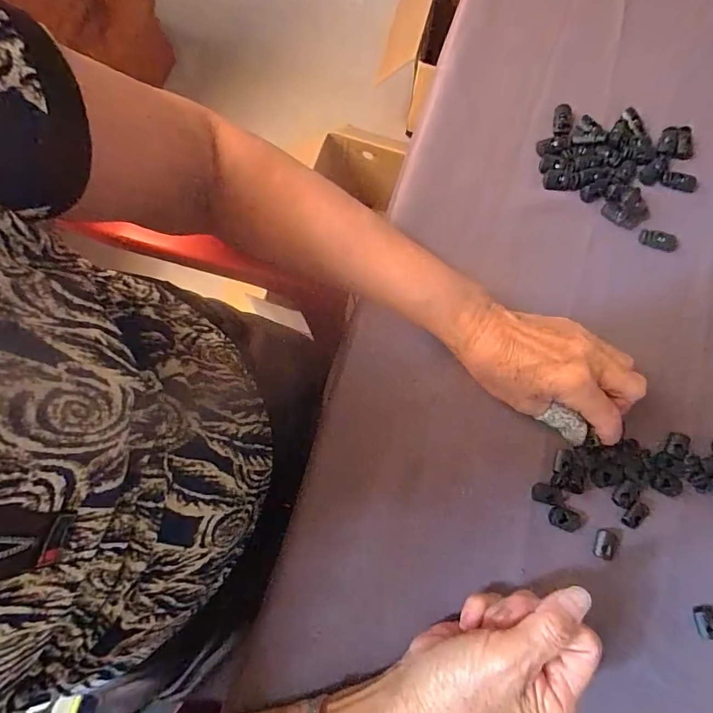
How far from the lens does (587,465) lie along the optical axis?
0.311 meters

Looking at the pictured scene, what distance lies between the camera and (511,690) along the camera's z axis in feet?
0.710

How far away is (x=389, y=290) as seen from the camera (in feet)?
0.999

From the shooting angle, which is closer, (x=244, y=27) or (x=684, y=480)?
(x=684, y=480)

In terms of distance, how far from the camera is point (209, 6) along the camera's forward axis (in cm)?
114.3

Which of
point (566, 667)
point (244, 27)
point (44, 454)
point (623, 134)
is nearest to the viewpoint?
point (44, 454)

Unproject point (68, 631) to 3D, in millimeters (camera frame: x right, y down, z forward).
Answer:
(-163, 157, 256)

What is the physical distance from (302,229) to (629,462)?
294 mm

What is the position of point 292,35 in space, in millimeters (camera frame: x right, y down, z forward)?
(-148, -794, 1145)

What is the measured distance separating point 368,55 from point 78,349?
1.165 meters

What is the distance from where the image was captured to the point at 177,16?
1.153 metres

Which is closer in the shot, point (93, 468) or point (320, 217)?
point (93, 468)

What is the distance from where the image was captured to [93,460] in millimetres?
234

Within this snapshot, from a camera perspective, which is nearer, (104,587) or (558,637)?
(558,637)

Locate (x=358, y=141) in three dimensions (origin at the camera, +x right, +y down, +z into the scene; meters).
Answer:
(0.009, -0.374, 0.788)

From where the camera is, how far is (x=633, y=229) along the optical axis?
367 mm

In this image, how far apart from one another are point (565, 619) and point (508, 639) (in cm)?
3.3

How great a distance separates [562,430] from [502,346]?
8.7cm

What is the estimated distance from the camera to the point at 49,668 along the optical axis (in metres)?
0.257

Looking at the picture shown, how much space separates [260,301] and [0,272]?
0.399m

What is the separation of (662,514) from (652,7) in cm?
53.6

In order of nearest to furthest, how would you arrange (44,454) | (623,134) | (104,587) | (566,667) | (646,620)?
(44,454) → (566,667) → (104,587) → (646,620) → (623,134)

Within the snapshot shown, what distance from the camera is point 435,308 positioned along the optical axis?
0.300 metres
